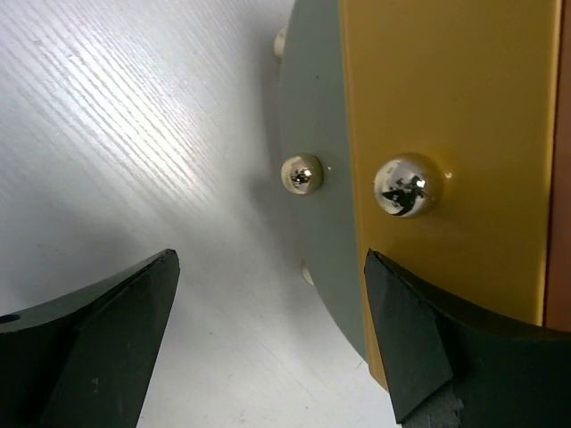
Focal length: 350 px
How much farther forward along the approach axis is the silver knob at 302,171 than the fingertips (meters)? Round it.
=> 0.05 meters ahead.
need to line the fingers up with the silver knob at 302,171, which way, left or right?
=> Right!
